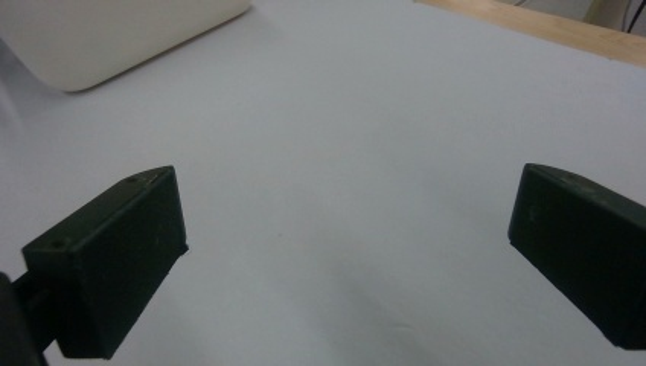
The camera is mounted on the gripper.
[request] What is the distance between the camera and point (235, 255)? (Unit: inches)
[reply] Somewhere near 7.5 in.
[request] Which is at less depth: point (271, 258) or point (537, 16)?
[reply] Point (271, 258) is closer to the camera.
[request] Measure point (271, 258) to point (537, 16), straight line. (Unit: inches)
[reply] Roughly 15.4 in in a straight line.
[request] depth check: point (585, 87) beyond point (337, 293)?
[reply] Yes.
